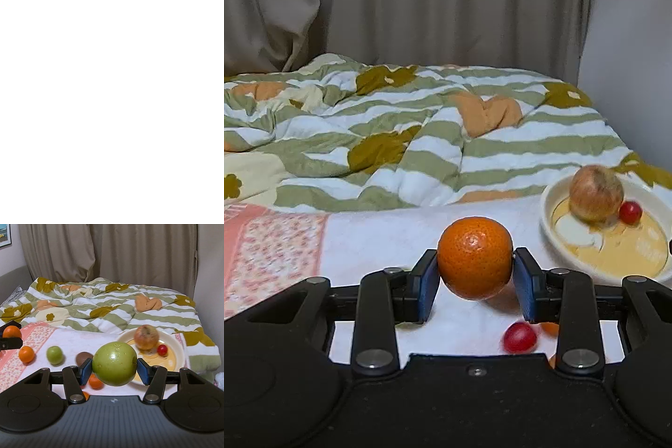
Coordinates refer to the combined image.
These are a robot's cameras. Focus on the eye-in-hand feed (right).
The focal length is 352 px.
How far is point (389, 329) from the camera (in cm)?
7.4
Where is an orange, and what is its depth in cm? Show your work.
Position in the image: (474, 257)
Edge pixels: (475, 216), (475, 300)
Span in pixels = 300 - 216 = 84 px
Real span ≈ 3.5 cm
Depth = focal length · real span / span in pixels = 352 · 3.5 / 84 = 14.7 cm
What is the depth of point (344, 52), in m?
1.325
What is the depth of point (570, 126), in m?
1.011
